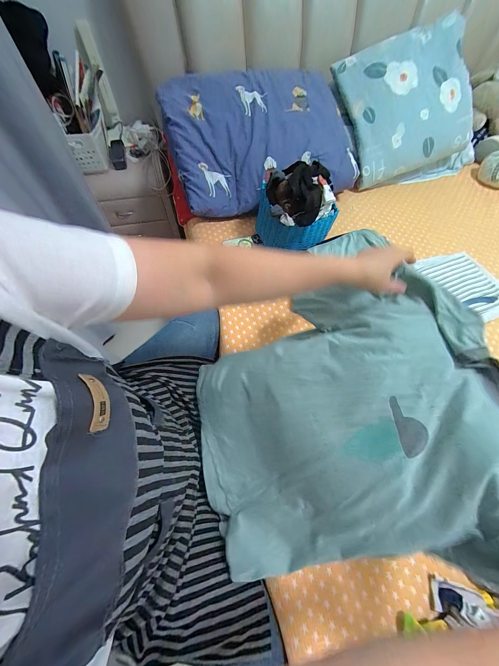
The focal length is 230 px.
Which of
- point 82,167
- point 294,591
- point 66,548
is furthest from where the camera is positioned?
point 82,167

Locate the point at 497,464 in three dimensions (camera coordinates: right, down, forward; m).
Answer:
(0.329, 0.174, 0.307)

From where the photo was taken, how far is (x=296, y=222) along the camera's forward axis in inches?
26.84

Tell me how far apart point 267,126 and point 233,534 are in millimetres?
1262

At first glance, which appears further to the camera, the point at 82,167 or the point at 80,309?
the point at 82,167

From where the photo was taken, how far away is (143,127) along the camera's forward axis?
1.15 metres

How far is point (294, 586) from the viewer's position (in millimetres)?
455

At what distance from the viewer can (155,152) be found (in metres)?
1.10

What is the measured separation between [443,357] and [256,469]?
0.40 m

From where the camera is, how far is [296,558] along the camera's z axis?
0.41 metres

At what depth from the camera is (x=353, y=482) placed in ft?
1.21

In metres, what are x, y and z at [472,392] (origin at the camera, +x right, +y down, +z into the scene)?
(0.331, 0.088, 0.344)

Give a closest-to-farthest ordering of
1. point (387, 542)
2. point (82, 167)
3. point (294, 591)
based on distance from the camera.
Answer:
1. point (387, 542)
2. point (294, 591)
3. point (82, 167)

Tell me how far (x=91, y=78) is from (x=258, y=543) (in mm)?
1785

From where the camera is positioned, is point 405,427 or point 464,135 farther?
point 464,135

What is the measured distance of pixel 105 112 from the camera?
1.11 m

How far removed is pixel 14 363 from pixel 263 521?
487mm

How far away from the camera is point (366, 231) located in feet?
2.41

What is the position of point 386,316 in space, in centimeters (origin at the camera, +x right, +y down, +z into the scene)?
(24.5, -3.0, 41.5)

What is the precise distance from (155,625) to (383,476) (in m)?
0.41

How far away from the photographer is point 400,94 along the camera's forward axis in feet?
2.89

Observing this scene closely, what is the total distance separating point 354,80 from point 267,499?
1.44m

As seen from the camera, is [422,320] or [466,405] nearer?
[466,405]
